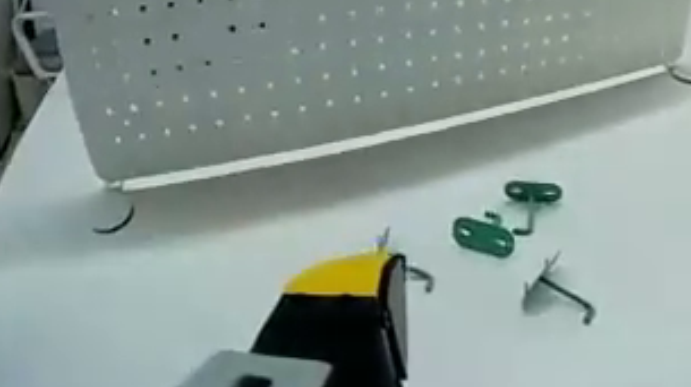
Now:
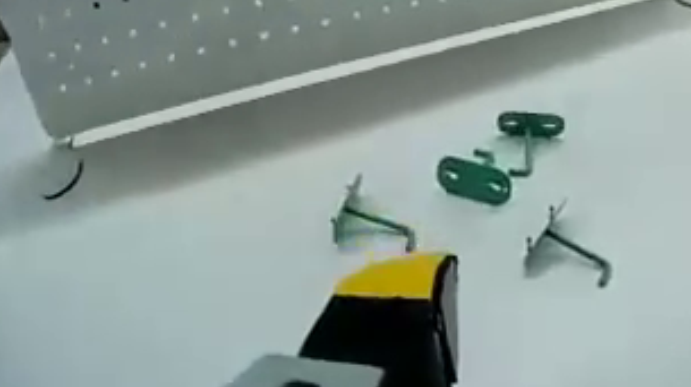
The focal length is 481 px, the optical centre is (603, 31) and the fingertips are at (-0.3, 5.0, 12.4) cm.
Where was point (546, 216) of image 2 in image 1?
[542, 266]
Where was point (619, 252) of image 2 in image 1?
[607, 296]
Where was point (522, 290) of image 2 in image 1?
[521, 327]
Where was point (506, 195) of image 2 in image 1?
[510, 249]
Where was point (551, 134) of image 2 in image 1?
[551, 200]
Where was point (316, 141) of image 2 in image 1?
[346, 200]
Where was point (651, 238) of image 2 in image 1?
[644, 285]
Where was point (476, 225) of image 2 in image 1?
[485, 273]
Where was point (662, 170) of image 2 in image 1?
[649, 231]
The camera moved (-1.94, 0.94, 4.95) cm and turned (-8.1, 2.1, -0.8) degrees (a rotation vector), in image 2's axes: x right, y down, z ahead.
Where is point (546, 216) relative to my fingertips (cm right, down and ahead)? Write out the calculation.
Match in image 1: (542, 266)
Lens distortion: too large to triangulate
Depth by eye: about 25.6 cm
Right of the camera: about -3.2 cm
Down from the camera: about 10.5 cm
Offset = (right, down, depth) - fingertips = (-3.2, 10.5, 25.6) - (-0.3, 5.0, 12.4) = (-2.9, 5.5, 13.2) cm
Between the fingers? no
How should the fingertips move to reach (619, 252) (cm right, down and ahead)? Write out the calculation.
Match in image 1: (607, 296)
Lens distortion: too large to triangulate
Depth by eye: about 23.8 cm
Right of the camera: about 0.9 cm
Down from the camera: about 11.8 cm
Offset = (right, down, depth) - fingertips = (0.9, 11.8, 23.8) - (-0.3, 5.0, 12.4) = (1.2, 6.8, 11.4) cm
Between the fingers? no
